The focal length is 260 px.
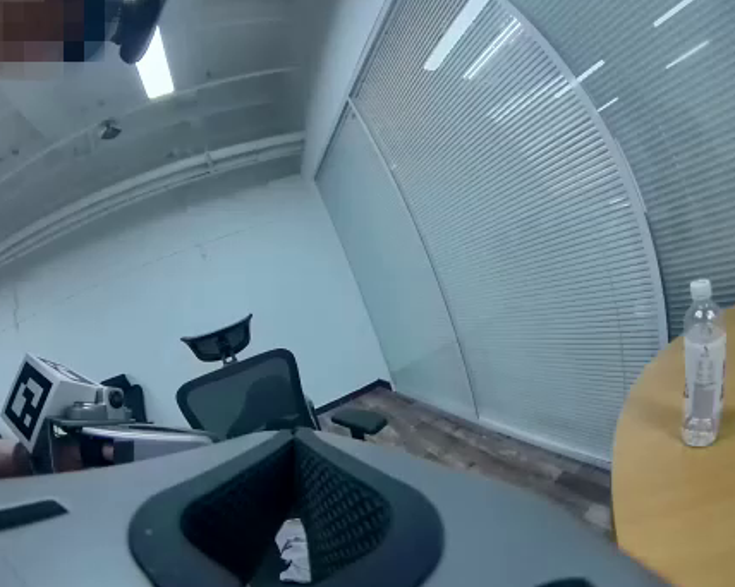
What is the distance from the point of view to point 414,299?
1.911 metres

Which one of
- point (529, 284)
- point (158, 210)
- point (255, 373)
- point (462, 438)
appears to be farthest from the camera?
point (158, 210)

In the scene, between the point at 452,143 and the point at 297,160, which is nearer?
the point at 452,143

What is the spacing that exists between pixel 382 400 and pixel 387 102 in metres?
2.435

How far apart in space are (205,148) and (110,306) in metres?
1.998

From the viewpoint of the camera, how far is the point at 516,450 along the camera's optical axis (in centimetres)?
127.2

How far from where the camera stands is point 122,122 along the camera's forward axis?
1.482 meters

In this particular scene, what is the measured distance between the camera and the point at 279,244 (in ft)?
8.344

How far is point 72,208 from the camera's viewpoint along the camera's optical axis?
1434 millimetres

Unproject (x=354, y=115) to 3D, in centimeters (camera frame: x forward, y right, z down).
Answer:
(168.4, -4.0, -126.2)

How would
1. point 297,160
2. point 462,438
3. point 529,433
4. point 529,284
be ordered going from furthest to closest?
1. point 297,160
2. point 462,438
3. point 529,433
4. point 529,284

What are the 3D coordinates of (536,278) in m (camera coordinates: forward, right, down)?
(1.086, 0.733, -0.066)

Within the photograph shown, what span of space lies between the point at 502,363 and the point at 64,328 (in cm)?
394.1

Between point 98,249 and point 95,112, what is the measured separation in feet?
4.881

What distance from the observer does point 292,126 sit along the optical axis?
8.052 feet

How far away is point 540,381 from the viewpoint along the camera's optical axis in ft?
3.909

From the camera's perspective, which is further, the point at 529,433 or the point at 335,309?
the point at 335,309

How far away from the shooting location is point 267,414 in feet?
3.111

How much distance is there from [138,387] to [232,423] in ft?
6.404

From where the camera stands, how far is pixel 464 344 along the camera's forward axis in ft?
5.265

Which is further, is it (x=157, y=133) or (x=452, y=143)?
(x=157, y=133)

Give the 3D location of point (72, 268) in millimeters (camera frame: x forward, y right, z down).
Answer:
(1723, -3155, -327)

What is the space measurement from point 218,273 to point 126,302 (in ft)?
3.491
